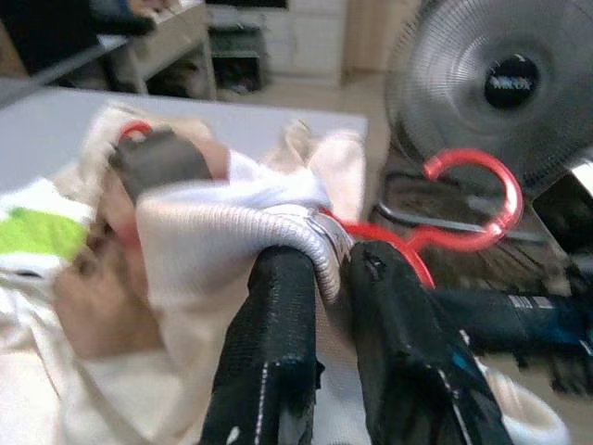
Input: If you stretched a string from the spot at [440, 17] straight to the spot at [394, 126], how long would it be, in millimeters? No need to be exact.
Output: 225
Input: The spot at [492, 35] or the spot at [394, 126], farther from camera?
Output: spot at [394, 126]
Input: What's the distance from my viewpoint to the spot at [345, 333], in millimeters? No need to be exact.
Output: 89
